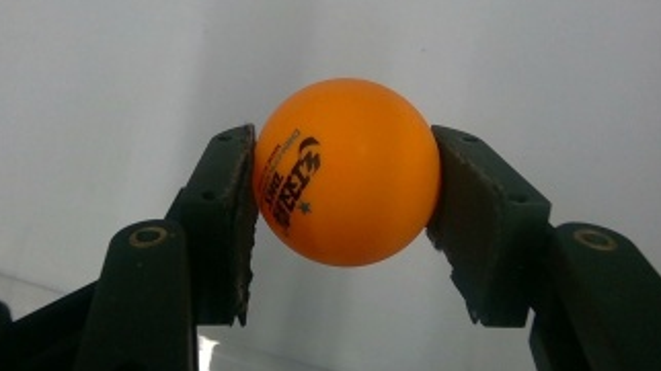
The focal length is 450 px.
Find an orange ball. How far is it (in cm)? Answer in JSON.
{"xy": [347, 158], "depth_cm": 7.4}
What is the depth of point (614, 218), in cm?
20.7
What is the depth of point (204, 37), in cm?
27.2
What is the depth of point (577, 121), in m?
0.216
